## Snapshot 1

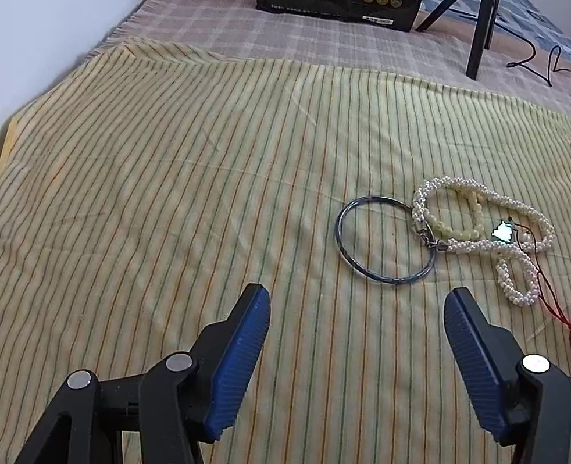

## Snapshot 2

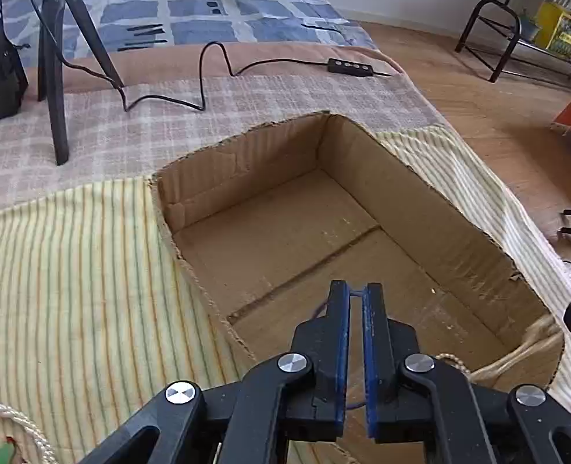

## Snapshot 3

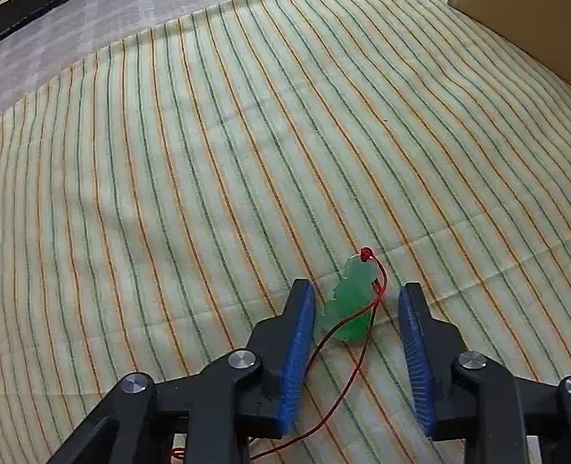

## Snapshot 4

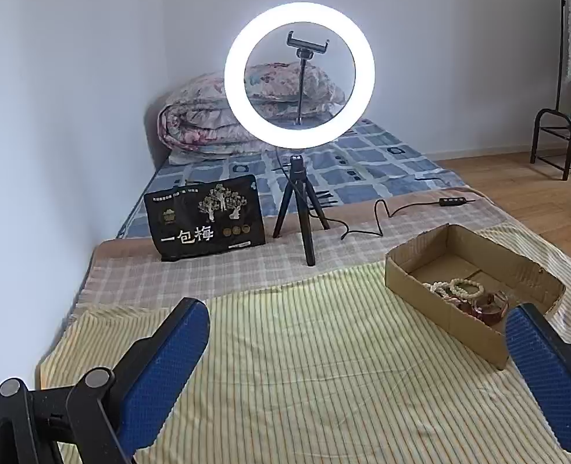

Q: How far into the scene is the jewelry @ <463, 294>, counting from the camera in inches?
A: about 19.6 inches
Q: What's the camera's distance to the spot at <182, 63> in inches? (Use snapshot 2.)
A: about 16.5 inches
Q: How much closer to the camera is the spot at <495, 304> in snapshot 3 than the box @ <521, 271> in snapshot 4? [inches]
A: 14.6 inches
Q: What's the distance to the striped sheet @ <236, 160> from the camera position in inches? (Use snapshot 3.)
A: about 5.8 inches
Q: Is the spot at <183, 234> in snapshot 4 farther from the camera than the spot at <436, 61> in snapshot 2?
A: nope
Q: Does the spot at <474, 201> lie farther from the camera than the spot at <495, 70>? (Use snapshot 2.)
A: nope
